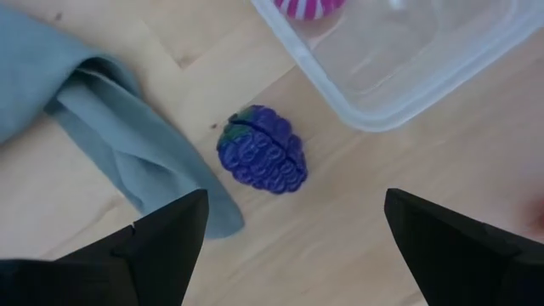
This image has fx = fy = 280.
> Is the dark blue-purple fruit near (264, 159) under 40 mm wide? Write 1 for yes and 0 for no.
0
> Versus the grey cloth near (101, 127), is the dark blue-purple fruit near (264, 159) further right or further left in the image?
right
